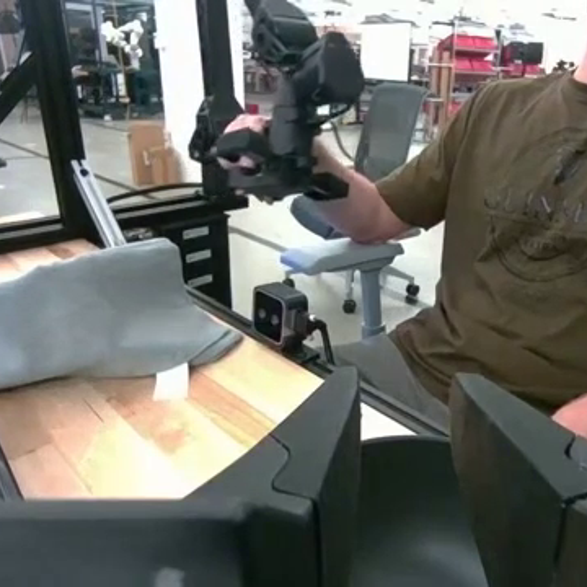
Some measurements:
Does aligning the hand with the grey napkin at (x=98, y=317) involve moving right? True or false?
False

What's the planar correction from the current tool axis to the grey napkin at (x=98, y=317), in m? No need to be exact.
left by 0.22, then down by 0.10

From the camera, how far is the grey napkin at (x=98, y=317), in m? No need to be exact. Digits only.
0.42

